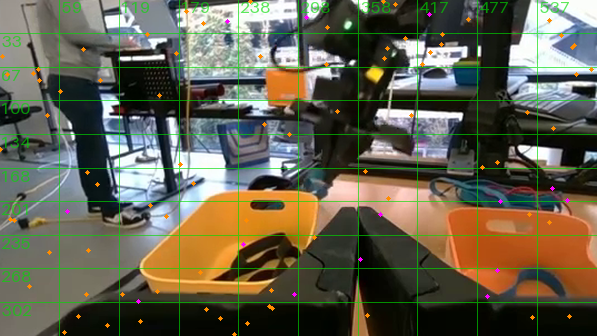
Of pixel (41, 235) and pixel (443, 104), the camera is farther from pixel (41, 235).
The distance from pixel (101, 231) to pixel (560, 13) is 3.75 m.
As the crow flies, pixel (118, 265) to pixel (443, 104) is 1.82 m.
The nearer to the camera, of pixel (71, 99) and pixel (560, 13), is pixel (71, 99).
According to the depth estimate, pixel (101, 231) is 2.36 m from the camera.
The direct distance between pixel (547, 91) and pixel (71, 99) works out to 2.40 m.
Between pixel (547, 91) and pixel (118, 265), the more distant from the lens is pixel (118, 265).
